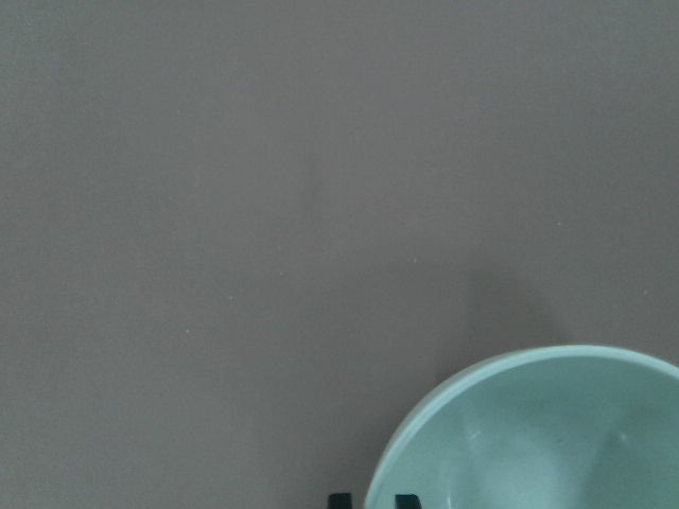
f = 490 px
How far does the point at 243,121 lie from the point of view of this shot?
about 20.2 cm
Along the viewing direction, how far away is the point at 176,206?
about 20.1 cm
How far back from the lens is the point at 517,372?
about 18.7 cm
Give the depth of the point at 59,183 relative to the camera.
about 20.1 cm
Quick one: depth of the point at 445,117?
about 20.3 cm
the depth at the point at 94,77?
about 20.1 cm
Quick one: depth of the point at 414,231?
about 20.2 cm
